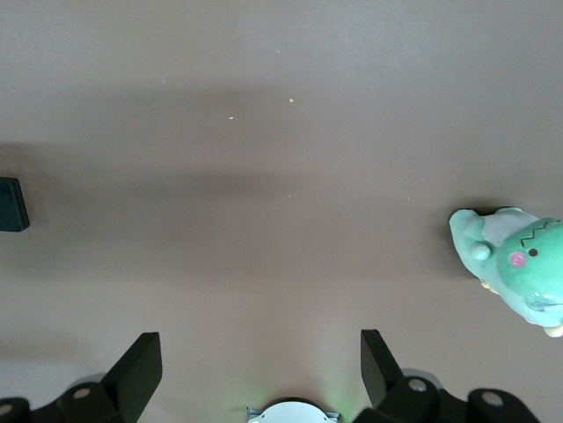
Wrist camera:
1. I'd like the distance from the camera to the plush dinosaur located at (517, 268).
372 millimetres.
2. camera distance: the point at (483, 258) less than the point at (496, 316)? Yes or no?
Yes.
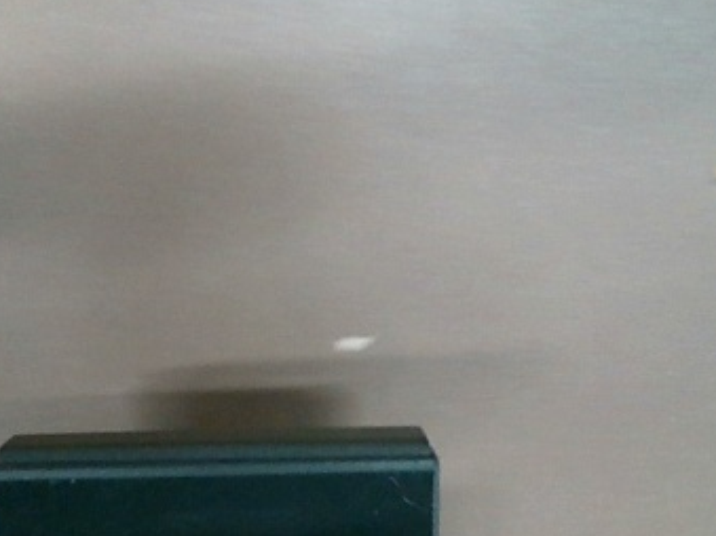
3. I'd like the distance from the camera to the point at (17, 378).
163 millimetres.
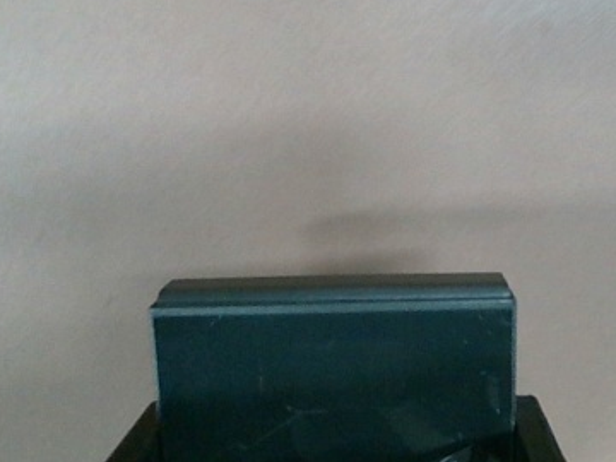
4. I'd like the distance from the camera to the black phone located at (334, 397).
128 millimetres.
